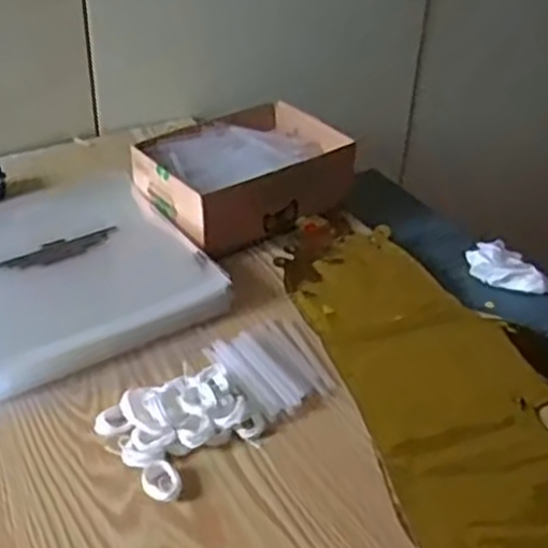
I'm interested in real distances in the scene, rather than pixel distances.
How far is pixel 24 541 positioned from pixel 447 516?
0.266 m

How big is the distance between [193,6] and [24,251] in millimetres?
439

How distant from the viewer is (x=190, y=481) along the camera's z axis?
0.523m

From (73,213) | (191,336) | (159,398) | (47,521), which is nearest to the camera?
(47,521)

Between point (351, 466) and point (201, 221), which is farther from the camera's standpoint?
point (201, 221)

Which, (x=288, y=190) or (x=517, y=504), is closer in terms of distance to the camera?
(x=517, y=504)

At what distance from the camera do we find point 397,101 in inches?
45.74

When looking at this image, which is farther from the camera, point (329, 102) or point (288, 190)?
point (329, 102)

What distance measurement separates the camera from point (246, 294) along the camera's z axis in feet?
2.232

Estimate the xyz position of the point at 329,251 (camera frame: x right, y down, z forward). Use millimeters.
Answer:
(52, -21, 746)

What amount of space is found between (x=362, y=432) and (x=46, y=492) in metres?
0.220

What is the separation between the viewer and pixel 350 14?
3.503 feet

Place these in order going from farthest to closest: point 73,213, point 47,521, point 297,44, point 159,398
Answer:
point 297,44, point 73,213, point 159,398, point 47,521

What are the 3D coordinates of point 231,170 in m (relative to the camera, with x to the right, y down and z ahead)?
(-0.040, -0.098, 0.739)

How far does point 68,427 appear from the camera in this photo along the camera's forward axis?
1.828 feet

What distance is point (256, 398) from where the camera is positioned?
57.4 cm

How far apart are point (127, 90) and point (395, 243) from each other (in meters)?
0.441

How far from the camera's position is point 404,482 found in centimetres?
53.8

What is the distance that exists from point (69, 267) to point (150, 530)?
0.879ft

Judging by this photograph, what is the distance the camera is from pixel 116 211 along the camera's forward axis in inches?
28.87

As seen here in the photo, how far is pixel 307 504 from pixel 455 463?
108mm

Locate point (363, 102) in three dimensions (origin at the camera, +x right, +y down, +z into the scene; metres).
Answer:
(0.130, -0.249, 1.144)

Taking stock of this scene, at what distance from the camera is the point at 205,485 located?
521mm
